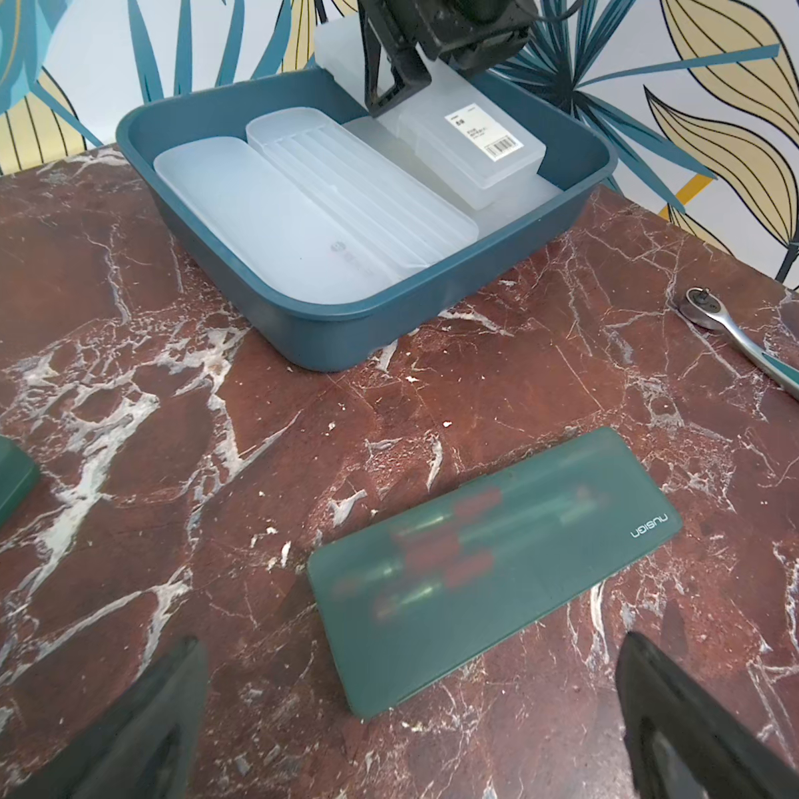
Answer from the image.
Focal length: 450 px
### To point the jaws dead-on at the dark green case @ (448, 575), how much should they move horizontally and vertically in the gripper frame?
right: 1.9 cm, down: 8.3 cm

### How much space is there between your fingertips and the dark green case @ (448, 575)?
12.7 cm

